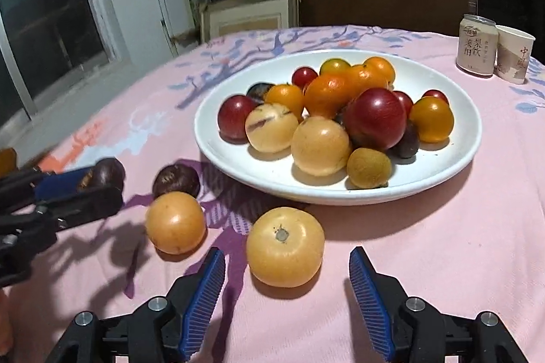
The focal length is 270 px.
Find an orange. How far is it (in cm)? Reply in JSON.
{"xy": [285, 94], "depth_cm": 22.0}
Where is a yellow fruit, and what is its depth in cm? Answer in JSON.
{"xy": [369, 168], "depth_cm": 15.6}
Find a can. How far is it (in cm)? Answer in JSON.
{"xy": [477, 45], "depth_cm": 27.4}
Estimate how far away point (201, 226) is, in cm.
16.2
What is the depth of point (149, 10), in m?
1.090
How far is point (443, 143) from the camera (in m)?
0.192
